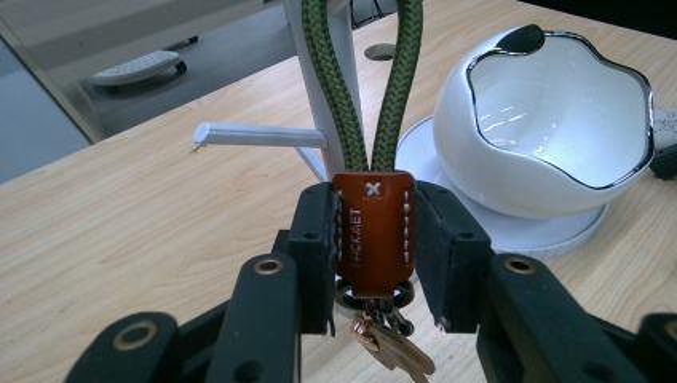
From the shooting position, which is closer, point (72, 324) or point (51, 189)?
point (72, 324)

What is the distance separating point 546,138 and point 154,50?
4.870ft

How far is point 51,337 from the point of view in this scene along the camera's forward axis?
0.804 feet

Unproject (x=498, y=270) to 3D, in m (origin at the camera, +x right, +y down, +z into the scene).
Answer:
(0.032, 0.016, 0.069)

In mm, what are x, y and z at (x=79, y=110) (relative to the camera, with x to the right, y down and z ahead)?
(-1000, -312, 1323)

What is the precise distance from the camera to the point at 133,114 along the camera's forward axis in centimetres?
171.6

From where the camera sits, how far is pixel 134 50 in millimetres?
1306

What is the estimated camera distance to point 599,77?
0.242 m

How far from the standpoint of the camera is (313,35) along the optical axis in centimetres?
9.2

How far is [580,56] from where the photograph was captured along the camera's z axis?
0.245 metres

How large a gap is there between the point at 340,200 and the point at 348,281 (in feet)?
0.076

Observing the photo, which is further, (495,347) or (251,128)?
(251,128)

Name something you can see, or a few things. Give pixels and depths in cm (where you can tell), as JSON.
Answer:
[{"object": "white post", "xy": [320, 120]}, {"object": "short white peg", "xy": [259, 134], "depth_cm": 11.7}, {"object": "brass key", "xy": [395, 353]}]

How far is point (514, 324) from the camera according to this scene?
0.198ft

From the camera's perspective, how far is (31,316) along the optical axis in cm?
25.9

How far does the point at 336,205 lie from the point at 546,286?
5.1cm

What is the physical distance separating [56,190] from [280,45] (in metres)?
1.885

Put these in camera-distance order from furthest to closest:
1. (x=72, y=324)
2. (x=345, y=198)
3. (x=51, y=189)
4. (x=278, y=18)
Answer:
(x=278, y=18) > (x=51, y=189) > (x=72, y=324) > (x=345, y=198)
